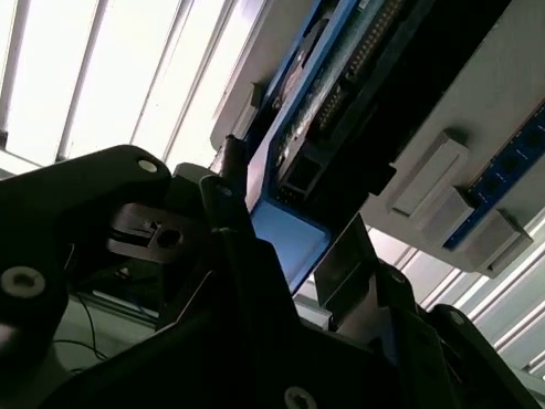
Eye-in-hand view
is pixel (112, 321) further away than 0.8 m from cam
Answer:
yes
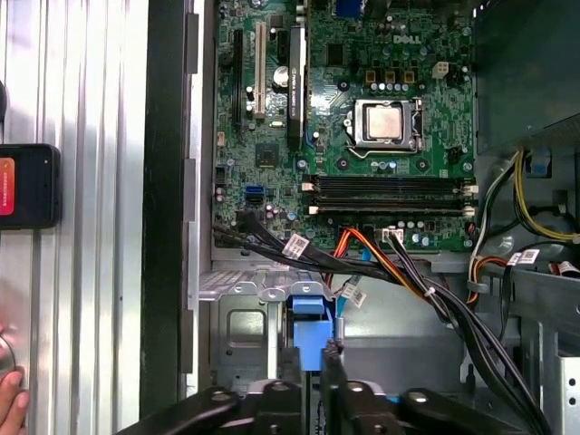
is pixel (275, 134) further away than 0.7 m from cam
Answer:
no
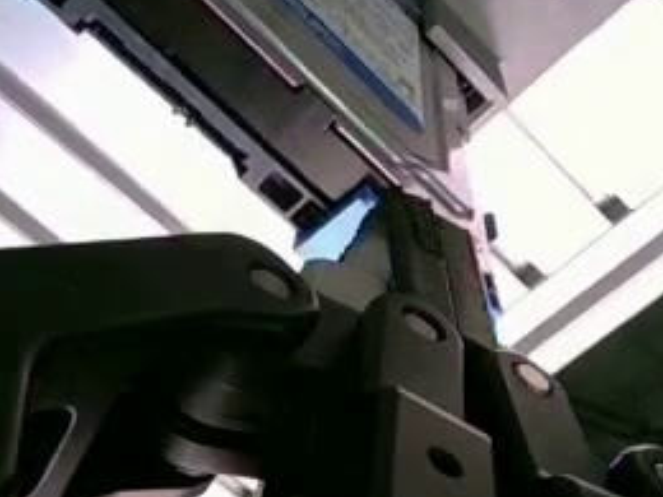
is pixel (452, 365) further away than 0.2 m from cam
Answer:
no
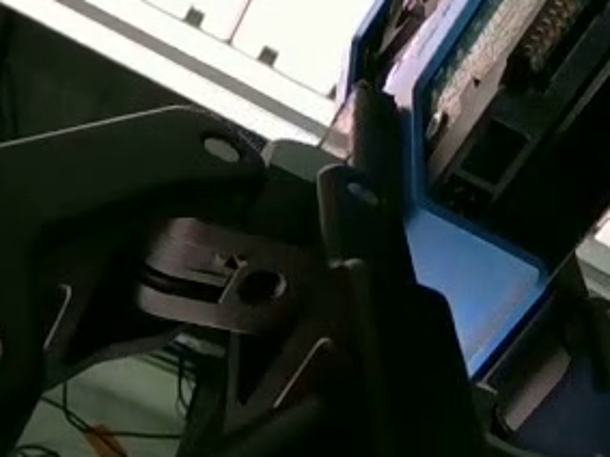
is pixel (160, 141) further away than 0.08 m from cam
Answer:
yes
